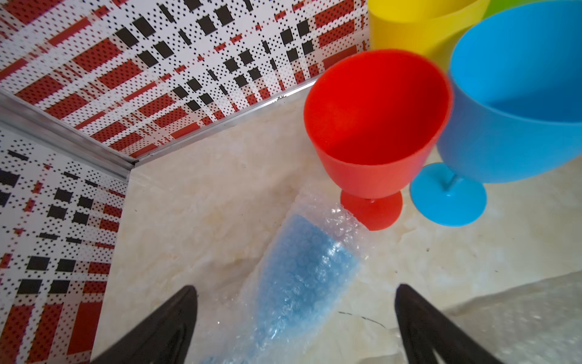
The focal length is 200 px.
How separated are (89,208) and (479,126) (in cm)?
58.2

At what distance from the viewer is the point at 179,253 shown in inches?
12.20

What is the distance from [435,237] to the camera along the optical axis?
227 millimetres

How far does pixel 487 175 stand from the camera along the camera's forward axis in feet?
0.443

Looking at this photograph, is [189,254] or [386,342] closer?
[386,342]

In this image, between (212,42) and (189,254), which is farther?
(212,42)

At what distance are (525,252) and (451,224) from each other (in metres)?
0.063

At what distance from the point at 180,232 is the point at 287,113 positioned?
259 mm

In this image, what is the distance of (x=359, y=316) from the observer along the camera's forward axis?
217mm

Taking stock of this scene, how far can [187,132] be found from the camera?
1.535 feet

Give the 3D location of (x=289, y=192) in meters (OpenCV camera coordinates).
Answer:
(-0.006, 0.017, 0.301)

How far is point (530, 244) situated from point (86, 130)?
0.683 meters

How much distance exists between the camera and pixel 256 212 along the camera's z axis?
303 millimetres

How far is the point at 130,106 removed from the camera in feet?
1.265

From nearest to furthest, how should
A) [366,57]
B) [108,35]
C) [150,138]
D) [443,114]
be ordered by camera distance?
[443,114] → [366,57] → [108,35] → [150,138]

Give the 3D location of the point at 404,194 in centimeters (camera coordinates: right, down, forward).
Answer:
(13.7, 1.7, 25.4)

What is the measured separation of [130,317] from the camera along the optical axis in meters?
0.289
